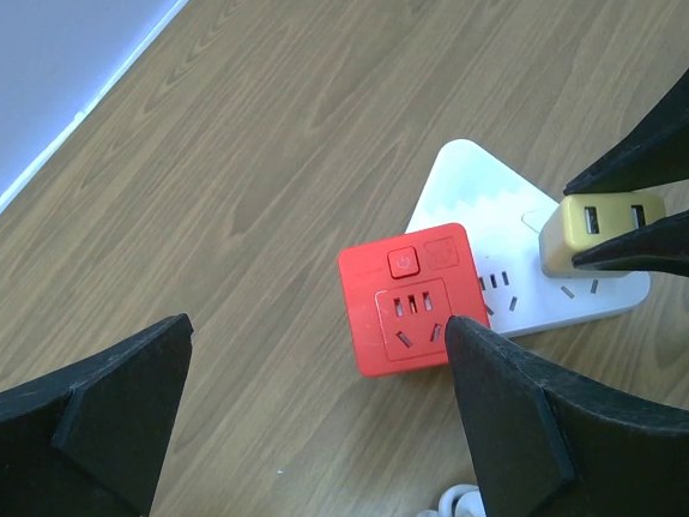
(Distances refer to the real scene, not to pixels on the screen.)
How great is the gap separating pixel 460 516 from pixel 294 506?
10.0 cm

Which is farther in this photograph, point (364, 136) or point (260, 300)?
point (364, 136)

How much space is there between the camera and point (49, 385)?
0.289 ft

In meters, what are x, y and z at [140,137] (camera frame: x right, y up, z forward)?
(-0.187, 0.111, 0.429)

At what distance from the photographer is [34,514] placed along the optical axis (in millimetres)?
72

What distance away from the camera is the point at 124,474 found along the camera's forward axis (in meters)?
0.102

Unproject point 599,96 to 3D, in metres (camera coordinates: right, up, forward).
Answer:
(0.174, 0.110, 0.324)

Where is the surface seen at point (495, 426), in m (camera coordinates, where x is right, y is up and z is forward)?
(0.035, -0.039, 0.107)

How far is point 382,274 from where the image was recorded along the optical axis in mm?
209

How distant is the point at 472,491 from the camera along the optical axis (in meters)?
0.226

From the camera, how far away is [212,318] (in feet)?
1.088

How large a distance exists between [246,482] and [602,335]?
226 millimetres

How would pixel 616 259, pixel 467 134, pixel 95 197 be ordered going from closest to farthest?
pixel 616 259
pixel 467 134
pixel 95 197

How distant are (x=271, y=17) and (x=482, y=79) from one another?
0.218 metres

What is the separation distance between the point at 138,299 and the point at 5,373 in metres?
0.125

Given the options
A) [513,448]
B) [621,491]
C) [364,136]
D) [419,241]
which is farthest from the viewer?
[364,136]

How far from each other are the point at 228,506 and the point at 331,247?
17.7cm

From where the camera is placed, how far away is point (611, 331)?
0.262 meters

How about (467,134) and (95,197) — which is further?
(95,197)

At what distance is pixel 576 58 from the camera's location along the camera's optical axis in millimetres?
341

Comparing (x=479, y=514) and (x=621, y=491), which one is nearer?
(x=621, y=491)

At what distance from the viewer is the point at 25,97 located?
434 millimetres

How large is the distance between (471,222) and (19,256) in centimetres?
38.9
